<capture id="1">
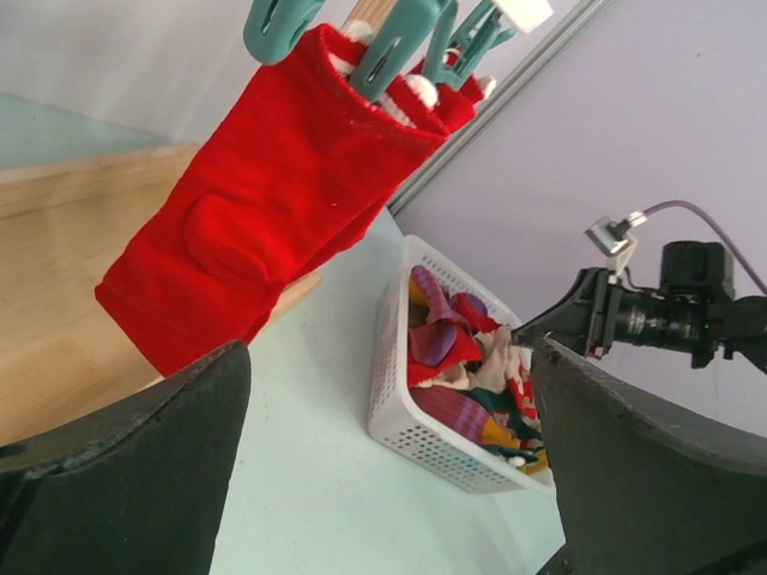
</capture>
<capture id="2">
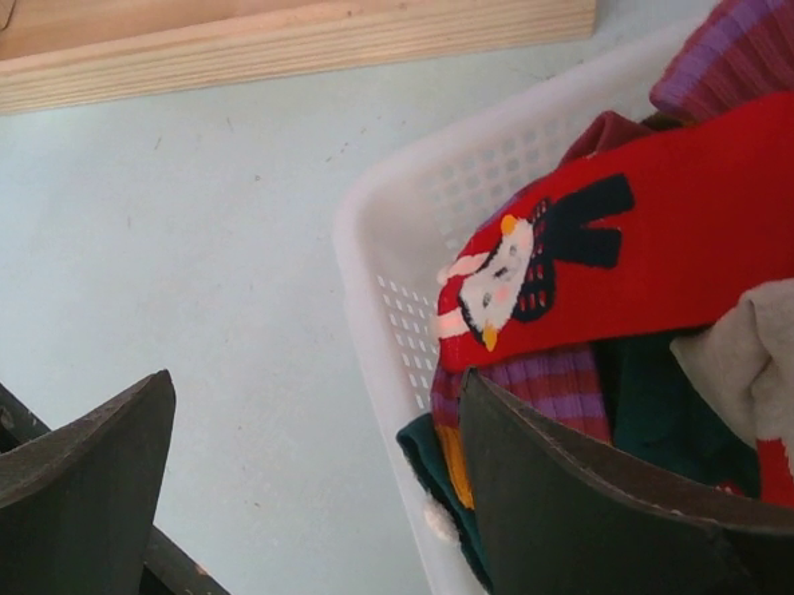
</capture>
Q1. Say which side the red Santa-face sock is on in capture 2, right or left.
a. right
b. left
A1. a.

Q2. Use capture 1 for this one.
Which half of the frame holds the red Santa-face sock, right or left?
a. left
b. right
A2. a.

